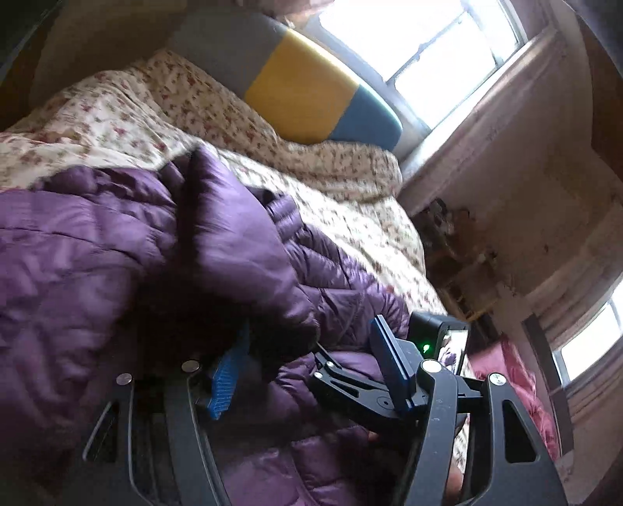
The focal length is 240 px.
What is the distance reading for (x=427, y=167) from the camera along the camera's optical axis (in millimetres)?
1272

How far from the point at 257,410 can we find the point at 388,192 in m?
1.10

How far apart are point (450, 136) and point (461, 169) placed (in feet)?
0.88

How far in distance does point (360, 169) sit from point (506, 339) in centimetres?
212.7

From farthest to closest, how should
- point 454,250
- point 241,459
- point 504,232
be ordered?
point 504,232
point 454,250
point 241,459

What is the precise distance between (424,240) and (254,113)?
1.46 metres

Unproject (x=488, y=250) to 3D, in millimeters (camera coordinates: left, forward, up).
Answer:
(-2054, 2224, 105)

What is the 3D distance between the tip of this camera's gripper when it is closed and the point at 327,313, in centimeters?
13.0

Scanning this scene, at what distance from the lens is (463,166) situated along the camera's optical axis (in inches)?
48.95

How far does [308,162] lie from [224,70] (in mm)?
481

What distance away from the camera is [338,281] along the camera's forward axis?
0.31 m

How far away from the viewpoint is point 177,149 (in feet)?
1.27

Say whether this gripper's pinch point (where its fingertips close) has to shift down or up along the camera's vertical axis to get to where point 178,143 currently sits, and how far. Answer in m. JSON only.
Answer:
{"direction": "up", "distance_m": 0.277}

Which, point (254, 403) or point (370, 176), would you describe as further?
point (370, 176)

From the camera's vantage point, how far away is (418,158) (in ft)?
4.09

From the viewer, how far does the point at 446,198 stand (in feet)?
5.84

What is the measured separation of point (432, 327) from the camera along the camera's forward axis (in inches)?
6.43

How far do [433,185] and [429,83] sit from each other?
677 mm

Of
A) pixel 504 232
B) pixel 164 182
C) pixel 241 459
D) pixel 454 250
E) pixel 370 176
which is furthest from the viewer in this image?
pixel 504 232

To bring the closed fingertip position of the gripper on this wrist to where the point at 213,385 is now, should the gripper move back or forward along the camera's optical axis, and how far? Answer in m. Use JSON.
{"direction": "back", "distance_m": 0.062}

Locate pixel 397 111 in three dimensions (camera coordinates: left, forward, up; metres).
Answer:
(-0.506, 1.156, 0.877)

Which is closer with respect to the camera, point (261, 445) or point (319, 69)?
point (261, 445)

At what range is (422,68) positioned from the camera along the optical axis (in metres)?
0.97

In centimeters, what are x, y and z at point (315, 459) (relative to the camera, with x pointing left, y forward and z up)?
(-0.3, 14.3, -16.1)

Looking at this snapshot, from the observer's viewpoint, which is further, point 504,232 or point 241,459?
point 504,232

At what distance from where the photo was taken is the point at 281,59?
24.11 inches

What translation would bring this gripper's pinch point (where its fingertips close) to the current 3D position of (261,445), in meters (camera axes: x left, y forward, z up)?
(0.038, 0.007, -0.105)
